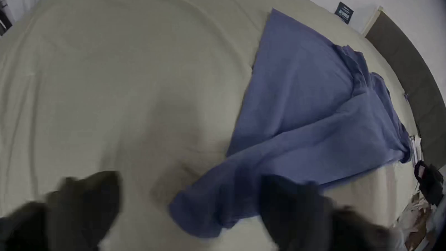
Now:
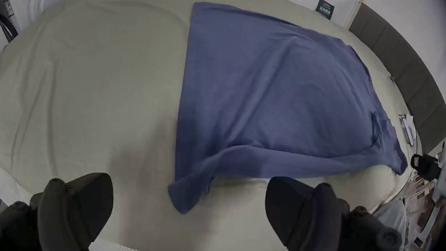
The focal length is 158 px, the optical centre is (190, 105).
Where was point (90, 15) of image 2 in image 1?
[87, 5]
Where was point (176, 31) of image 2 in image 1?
[204, 32]
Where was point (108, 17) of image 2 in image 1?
[108, 7]
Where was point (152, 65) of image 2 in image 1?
[173, 89]
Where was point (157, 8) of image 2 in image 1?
out of view
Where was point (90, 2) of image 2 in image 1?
out of view
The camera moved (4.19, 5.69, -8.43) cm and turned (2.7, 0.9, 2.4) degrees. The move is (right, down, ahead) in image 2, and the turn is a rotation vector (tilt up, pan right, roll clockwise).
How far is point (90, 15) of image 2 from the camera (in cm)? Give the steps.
In image 1: (87, 5)
Lens distortion: too large to triangulate
Depth by eye ≈ 36.2 cm
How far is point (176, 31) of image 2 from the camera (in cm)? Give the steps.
In image 1: (204, 32)
Lens distortion: too large to triangulate
Depth by eye ≈ 30.4 cm
